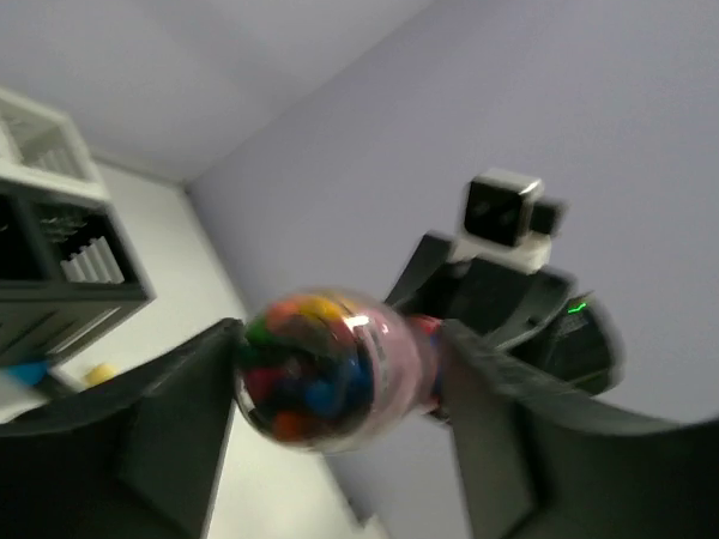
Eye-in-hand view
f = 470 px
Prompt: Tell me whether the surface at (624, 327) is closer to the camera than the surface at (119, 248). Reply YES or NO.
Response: NO.

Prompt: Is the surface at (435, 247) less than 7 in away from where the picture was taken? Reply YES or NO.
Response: NO.

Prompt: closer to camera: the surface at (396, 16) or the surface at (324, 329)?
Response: The surface at (324, 329).

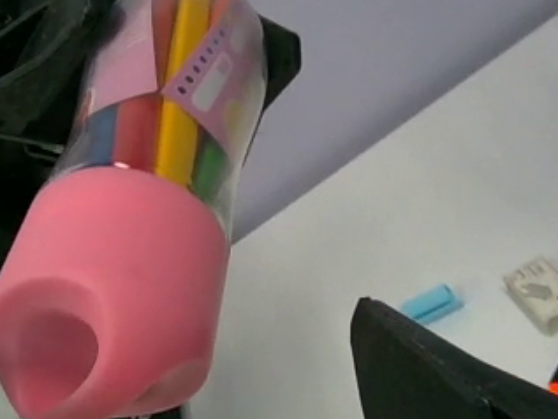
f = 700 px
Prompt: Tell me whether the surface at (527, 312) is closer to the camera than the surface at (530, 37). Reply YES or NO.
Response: YES.

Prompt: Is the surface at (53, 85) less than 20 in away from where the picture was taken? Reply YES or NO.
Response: YES.

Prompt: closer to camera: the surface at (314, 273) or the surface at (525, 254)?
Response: The surface at (525, 254).

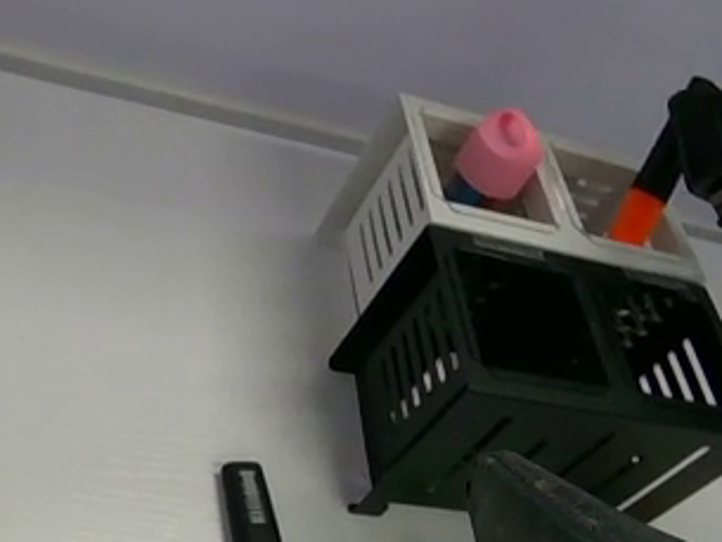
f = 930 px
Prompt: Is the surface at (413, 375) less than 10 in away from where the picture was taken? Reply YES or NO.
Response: NO.

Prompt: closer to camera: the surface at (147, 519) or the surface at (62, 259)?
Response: The surface at (147, 519).

